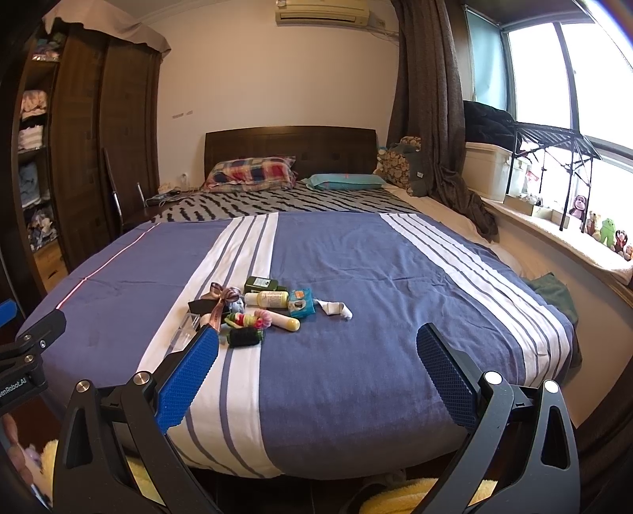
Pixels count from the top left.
Operator: Tell which is farther away: the spot at (271, 299) or the spot at pixel (235, 60).
Robot: The spot at pixel (235, 60) lies farther out.
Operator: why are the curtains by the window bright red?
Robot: They aren't, they're dark brown.
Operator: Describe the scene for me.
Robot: A bedroom seen from above the foot of a bed, with two black gripper arms with blue pads in the foreground. A small pile of mixed items sits in the middle of the bedspread. There's a dark wooden wardrobe on the left, and a bright window with a cluttered sill on the right.
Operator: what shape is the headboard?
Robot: Wide, flat rectangle
